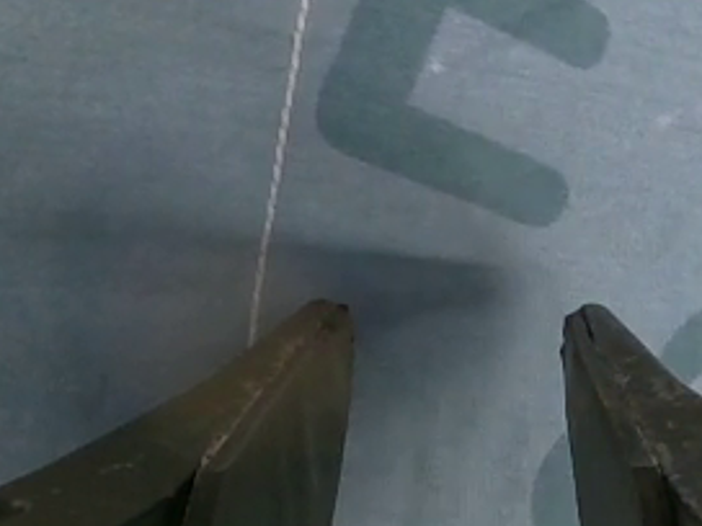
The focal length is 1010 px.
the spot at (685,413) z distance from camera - 9.5 cm
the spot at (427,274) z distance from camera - 15.4 cm
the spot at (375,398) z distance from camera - 15.7 cm
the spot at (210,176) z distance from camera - 14.2 cm
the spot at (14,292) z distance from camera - 13.9 cm
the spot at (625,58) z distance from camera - 15.4 cm
